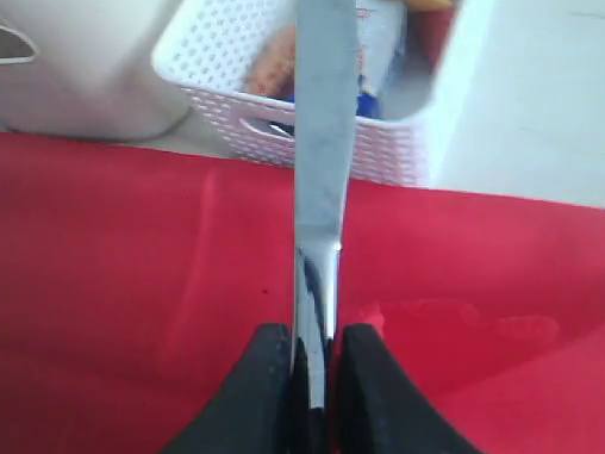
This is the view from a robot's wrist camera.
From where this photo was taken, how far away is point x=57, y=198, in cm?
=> Roughly 37.3 centimeters from the viewpoint.
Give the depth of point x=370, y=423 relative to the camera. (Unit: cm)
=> Estimated at 8.2 centimeters.
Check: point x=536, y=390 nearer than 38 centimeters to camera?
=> yes
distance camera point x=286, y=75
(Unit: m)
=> 0.348 meters from the camera.
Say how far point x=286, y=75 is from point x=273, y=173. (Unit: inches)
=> The distance is about 2.4 inches.
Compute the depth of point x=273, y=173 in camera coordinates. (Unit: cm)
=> 34.3 centimeters.
